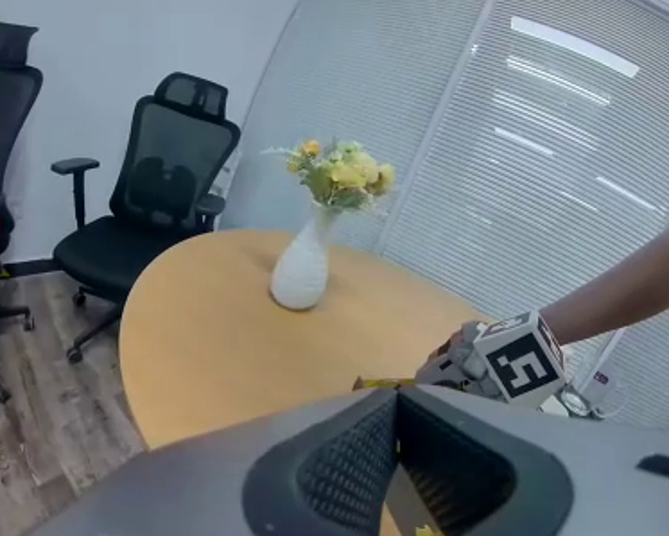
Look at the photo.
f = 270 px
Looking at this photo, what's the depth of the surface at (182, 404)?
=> That's 27.3 cm.
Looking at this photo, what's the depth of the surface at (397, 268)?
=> That's 102.6 cm.
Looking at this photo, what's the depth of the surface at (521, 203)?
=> That's 88.0 cm.
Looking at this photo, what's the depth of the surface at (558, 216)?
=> That's 81.0 cm.
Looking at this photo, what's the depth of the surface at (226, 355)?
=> That's 36.4 cm.
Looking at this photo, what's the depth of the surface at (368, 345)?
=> That's 50.3 cm.
